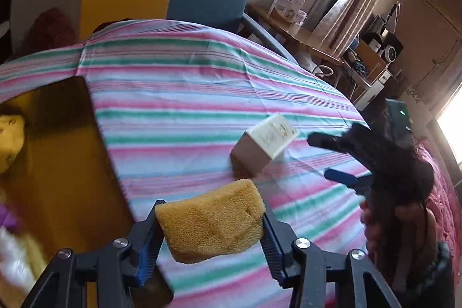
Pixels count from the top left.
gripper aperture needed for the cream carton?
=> 5 cm.
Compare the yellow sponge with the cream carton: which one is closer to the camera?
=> The yellow sponge.
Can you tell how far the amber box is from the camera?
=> 19 cm.
